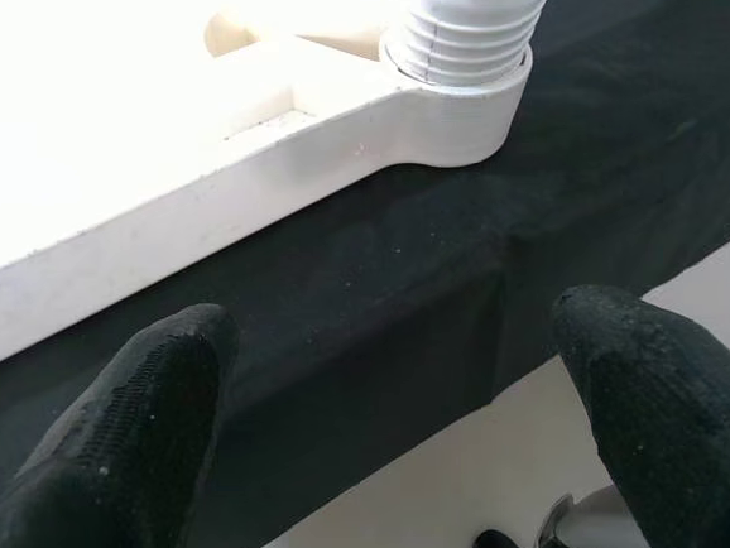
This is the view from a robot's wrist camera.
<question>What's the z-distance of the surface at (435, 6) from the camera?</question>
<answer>around 193 mm</answer>
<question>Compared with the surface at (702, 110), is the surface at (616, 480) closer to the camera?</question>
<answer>yes</answer>
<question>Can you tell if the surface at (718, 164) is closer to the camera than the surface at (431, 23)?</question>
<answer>no</answer>
